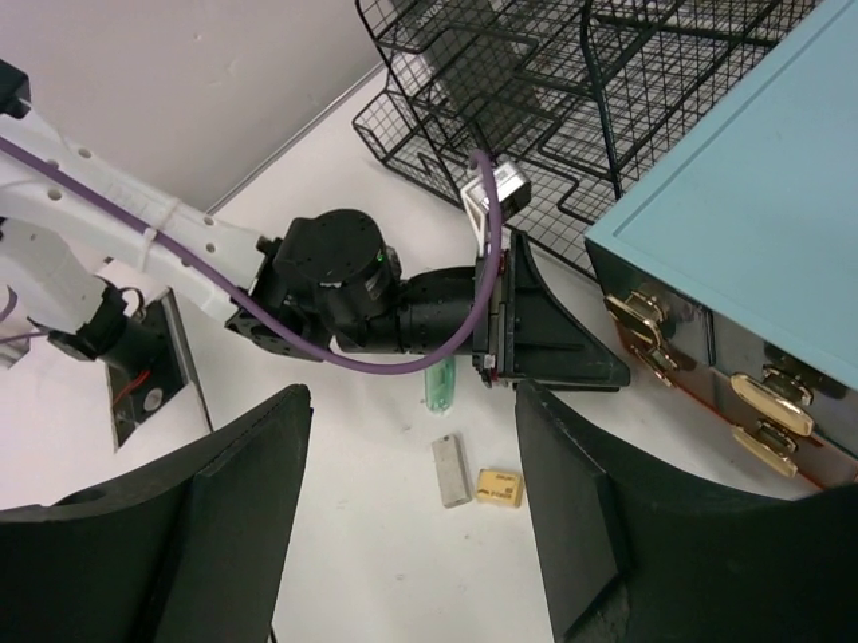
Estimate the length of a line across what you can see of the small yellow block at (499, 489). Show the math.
True size ≈ 2.4 cm
Endpoints: (497, 504), (502, 471)
Size in the image = √((502 − 497)² + (504 − 471)²) = 33 px
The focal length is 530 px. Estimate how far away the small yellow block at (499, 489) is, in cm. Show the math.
Depth = focal length × true size / size in the image = 530 × 2.4 / 33 = 38.5 cm
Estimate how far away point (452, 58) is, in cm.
50.8
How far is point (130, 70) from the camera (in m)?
0.765
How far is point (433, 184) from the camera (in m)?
0.616
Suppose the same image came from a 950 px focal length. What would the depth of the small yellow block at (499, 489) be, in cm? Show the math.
Depth = focal length × true size / size in the image = 950 × 2.4 / 33 = 69.1 cm
